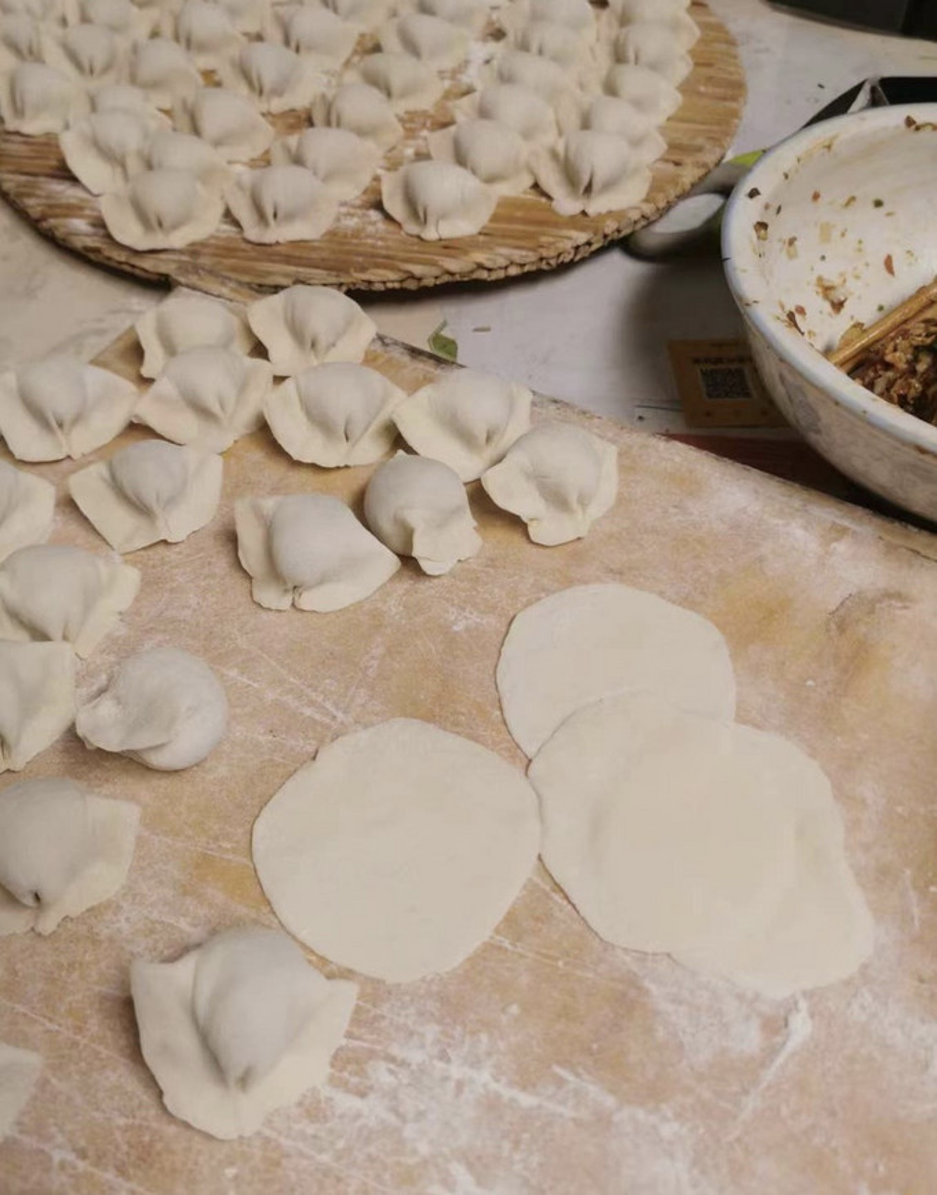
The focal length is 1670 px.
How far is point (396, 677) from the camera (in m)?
0.54
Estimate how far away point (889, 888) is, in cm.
48.8
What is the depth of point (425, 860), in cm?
49.3
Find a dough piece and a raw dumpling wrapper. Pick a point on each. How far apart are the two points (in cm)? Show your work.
Dough piece: pixel (397, 848), depth ≈ 49.5 cm
Raw dumpling wrapper: pixel (237, 1028), depth ≈ 44.6 cm
Difference in the image plane ≈ 5.8 cm
Depth difference = 49.5 − 44.6 = 4.9 cm
Straight-line distance = √(difference in the image plane² + depth difference²) = √(5.8² + 4.9²) = 7.6 cm
